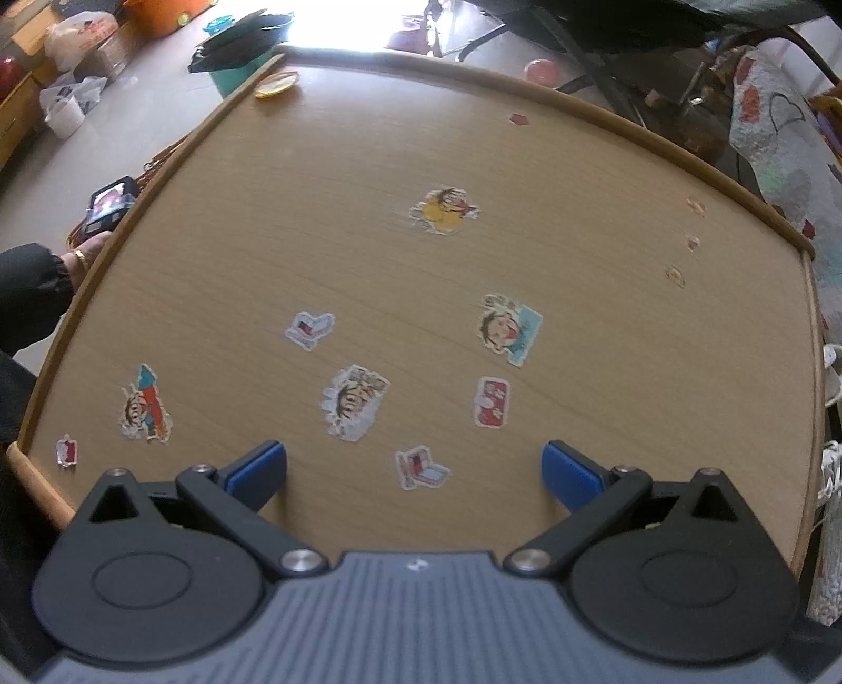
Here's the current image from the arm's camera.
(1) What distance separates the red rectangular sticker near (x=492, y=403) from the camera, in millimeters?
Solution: 157mm
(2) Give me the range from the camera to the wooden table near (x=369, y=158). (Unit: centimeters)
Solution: 20.1cm
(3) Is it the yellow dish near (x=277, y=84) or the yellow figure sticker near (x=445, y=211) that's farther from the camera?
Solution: The yellow dish
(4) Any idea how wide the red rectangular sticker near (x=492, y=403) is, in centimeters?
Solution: 1.5cm
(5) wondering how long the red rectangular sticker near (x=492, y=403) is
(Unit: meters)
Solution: 0.021m
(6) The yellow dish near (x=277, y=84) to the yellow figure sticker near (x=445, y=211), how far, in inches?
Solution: 6.9in
